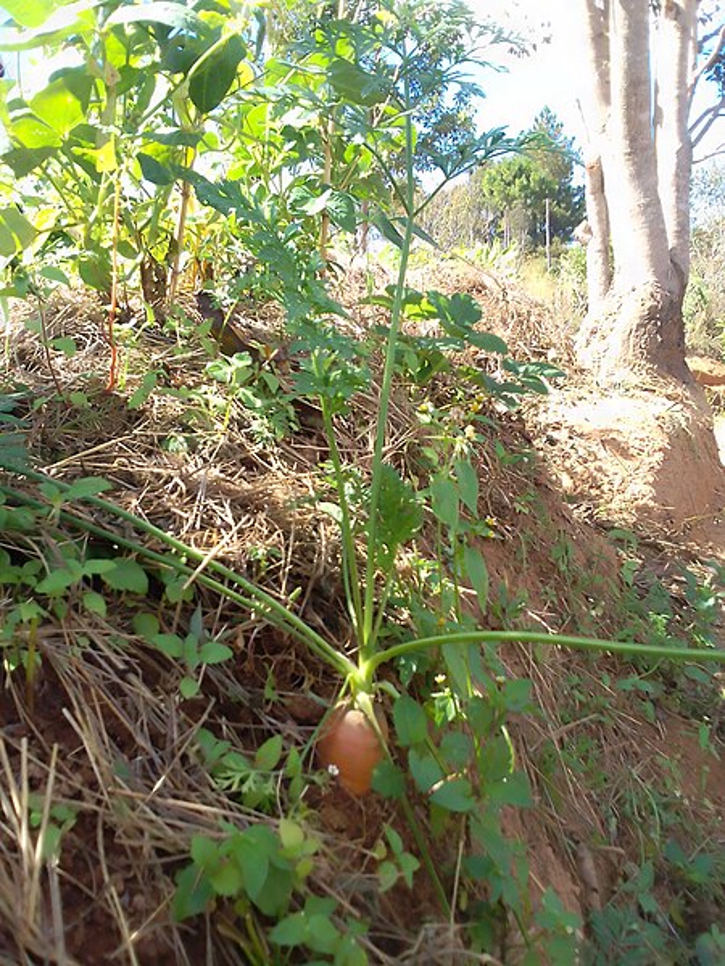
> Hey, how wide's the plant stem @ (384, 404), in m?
0.006 m.
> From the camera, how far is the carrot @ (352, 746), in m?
0.756 m.
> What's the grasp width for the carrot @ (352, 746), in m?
0.041 m.
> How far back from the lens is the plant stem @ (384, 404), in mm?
815 mm.
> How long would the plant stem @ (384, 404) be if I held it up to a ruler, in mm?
386 mm.
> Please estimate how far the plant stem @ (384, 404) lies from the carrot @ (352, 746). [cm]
23.1 cm.
